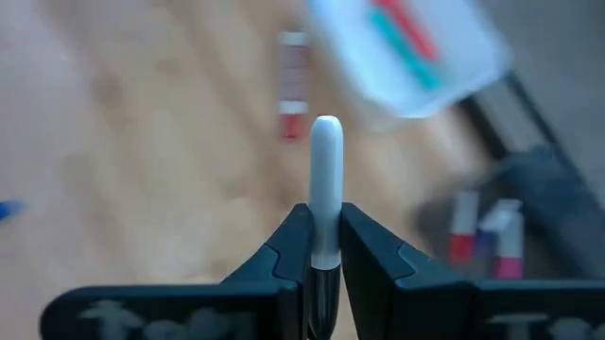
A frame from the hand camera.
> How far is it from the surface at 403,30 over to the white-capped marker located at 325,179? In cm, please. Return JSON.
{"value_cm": 33.4}
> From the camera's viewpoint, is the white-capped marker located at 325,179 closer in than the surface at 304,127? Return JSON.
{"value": true}
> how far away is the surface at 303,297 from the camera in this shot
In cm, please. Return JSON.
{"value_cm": 6.2}
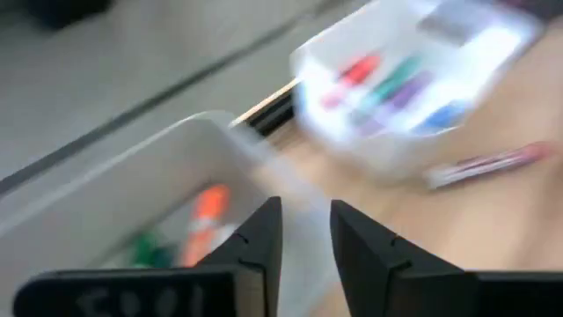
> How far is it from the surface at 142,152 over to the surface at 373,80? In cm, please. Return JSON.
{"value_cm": 25.6}
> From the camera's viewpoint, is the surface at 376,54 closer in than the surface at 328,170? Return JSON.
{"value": false}
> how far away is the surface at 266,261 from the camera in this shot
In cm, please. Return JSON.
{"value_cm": 6.4}
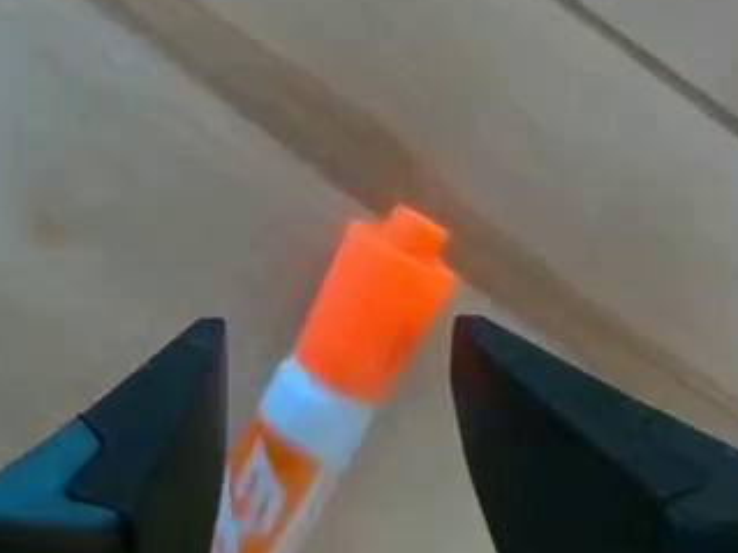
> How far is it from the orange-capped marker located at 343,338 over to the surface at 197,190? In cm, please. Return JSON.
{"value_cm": 3.6}
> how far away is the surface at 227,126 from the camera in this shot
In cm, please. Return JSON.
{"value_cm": 12.2}
